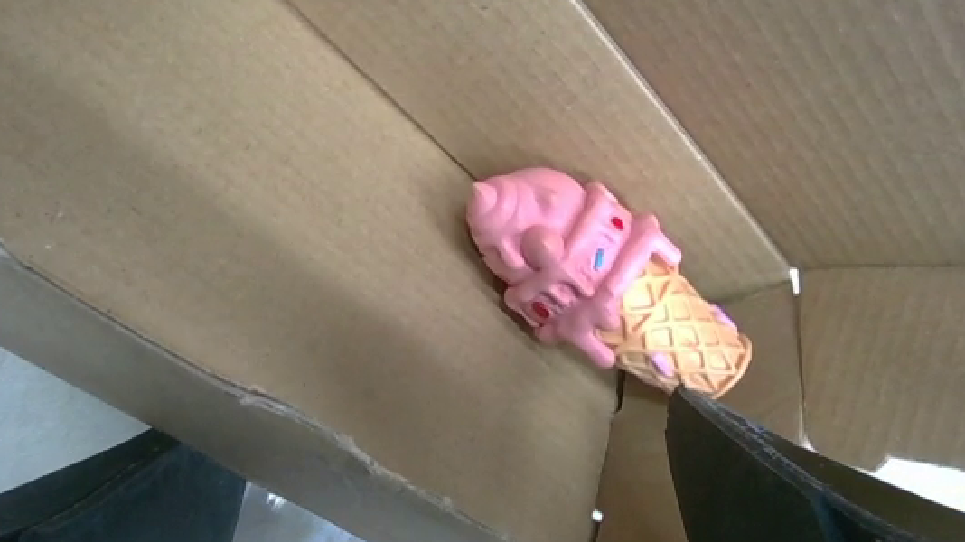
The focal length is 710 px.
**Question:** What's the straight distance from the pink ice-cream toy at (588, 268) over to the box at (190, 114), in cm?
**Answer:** ~8.6 cm

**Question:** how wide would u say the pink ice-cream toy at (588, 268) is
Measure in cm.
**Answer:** Around 3.3 cm, I'd say.

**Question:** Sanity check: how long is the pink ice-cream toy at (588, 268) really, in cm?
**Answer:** around 7.4 cm

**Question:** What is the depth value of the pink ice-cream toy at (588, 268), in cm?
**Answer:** I'd estimate 15.3 cm.

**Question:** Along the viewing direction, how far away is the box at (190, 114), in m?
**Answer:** Approximately 0.138 m.

